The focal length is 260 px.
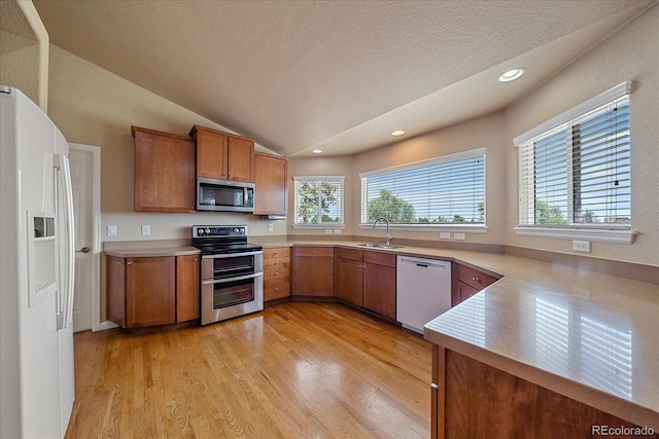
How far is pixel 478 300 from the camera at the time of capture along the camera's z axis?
1.10 meters

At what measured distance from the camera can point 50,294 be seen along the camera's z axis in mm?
1158

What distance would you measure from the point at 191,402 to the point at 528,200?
3.18m

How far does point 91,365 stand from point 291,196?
122 inches

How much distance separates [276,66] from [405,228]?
2.53 metres

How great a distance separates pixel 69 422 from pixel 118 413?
24cm

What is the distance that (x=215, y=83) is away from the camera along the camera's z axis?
2.71m

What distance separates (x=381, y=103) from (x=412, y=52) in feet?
2.27

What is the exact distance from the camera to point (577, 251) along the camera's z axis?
179 centimetres

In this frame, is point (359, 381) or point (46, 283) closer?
point (46, 283)

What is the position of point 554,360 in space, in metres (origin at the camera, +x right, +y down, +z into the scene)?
(0.54, 0.34, 0.61)

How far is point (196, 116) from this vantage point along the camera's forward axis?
3547 millimetres

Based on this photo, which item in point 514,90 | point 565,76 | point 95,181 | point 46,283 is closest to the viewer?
point 46,283

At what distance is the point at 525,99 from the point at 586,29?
873 mm

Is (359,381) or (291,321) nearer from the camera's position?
(359,381)

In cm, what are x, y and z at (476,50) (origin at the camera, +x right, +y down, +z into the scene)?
(96, -111, 167)

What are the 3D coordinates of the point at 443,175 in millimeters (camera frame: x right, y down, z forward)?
(1450, -564, 3254)

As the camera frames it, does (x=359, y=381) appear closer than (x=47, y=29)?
Yes

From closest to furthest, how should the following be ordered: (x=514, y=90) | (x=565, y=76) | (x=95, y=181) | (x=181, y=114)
(x=565, y=76) < (x=514, y=90) < (x=95, y=181) < (x=181, y=114)

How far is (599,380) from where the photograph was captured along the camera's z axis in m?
0.54

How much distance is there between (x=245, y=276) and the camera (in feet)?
10.6

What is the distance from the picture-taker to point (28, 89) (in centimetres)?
158

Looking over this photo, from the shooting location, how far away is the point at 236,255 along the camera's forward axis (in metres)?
3.17
